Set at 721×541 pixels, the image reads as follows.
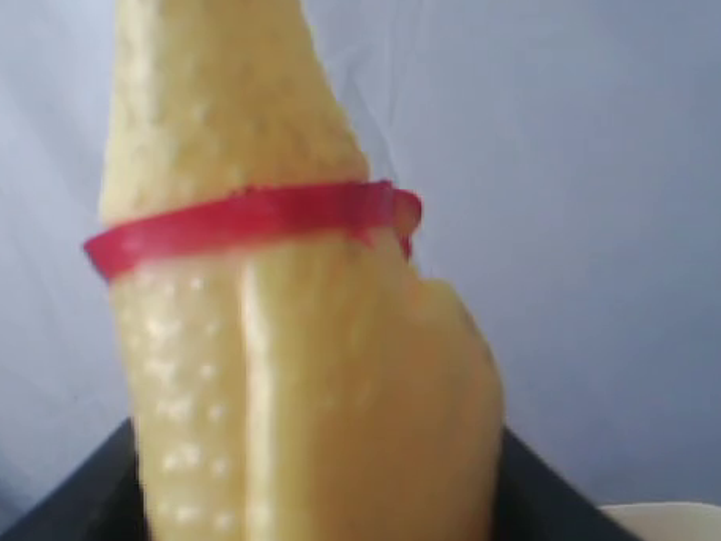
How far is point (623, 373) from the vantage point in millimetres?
547

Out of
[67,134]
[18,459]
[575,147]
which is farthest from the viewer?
[18,459]

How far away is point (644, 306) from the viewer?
52.5 centimetres

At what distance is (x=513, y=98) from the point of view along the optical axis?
18.90 inches

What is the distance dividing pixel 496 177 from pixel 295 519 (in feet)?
1.45

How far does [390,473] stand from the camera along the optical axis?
0.266ft

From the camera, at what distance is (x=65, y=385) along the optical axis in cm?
65.4

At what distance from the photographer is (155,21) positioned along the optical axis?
0.08 metres

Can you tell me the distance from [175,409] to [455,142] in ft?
1.42

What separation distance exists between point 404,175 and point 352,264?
0.43 metres

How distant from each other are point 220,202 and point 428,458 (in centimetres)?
3.5

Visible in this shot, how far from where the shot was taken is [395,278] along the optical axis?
88mm

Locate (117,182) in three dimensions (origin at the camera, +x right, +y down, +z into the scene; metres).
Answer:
(-0.027, -0.010, 0.084)

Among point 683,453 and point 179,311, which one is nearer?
point 179,311

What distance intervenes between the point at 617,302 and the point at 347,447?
0.48m

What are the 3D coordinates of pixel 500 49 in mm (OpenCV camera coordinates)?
(83, -132, 469)

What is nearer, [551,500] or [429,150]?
[551,500]

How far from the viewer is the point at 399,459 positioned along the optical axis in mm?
82

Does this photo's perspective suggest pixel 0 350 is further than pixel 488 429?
Yes

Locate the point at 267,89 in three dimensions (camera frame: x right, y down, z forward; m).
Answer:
(-0.010, -0.020, 0.086)

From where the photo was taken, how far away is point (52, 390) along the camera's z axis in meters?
0.66

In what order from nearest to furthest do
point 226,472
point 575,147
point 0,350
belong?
point 226,472, point 575,147, point 0,350

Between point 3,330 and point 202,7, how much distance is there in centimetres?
63.0
